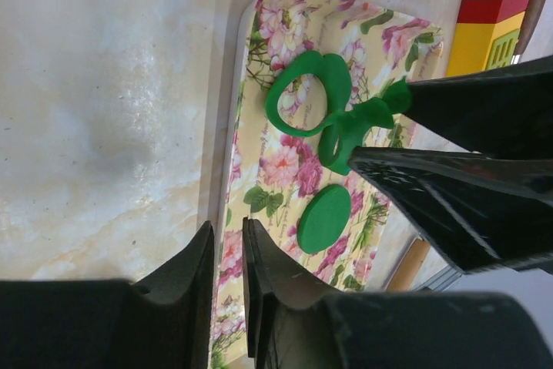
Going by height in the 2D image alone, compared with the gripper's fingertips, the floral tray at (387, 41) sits higher.
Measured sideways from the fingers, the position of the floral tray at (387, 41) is 0.12 metres right.
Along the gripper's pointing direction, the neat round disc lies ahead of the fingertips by 0.08 metres.
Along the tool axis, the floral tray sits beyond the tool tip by 0.16 metres.
